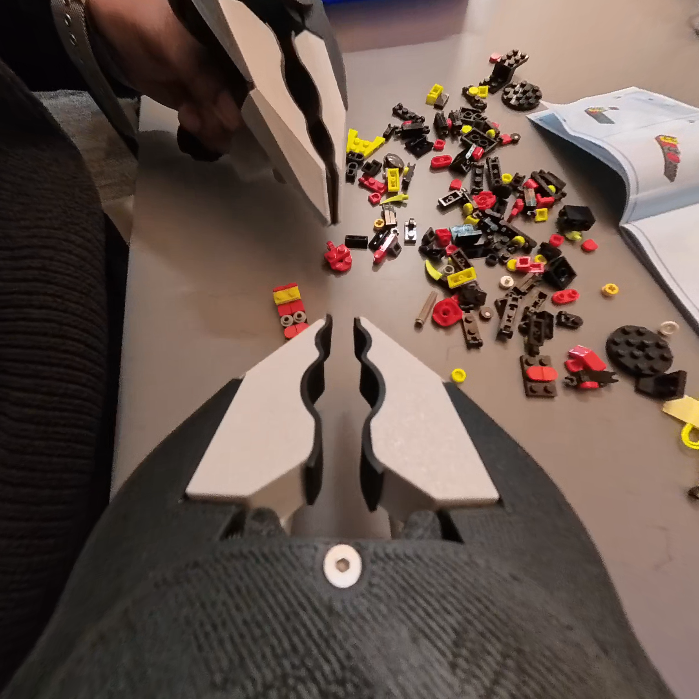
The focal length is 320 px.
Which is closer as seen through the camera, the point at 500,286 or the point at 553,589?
the point at 553,589

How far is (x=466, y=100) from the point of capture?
273 mm

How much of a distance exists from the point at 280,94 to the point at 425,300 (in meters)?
0.13

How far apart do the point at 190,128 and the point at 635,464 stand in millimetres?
323

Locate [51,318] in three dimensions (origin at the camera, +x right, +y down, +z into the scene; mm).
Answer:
(-145, -15, 151)

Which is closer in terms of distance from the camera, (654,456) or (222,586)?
(222,586)

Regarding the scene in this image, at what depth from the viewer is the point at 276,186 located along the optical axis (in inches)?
9.50

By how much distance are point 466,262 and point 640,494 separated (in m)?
0.15

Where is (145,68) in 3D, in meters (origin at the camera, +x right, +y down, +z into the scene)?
(-0.123, -0.169, 0.188)

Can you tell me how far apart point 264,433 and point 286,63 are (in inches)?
7.51

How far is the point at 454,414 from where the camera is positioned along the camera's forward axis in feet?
0.27

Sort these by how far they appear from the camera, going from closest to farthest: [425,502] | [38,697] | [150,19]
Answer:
[38,697] < [425,502] < [150,19]

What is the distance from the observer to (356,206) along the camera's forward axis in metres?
0.23

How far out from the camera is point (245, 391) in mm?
90

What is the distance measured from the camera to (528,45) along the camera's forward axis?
29.7 centimetres

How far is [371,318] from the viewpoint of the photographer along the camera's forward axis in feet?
0.66

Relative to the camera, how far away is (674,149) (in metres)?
0.21

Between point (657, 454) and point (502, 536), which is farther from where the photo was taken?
point (657, 454)

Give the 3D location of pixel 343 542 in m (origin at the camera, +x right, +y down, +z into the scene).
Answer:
(-0.001, 0.032, 0.053)

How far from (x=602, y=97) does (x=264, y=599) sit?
0.40 metres

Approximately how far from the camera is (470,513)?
0.06 meters

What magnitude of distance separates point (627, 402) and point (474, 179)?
0.583 feet

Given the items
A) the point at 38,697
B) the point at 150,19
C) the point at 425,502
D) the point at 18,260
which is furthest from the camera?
the point at 150,19
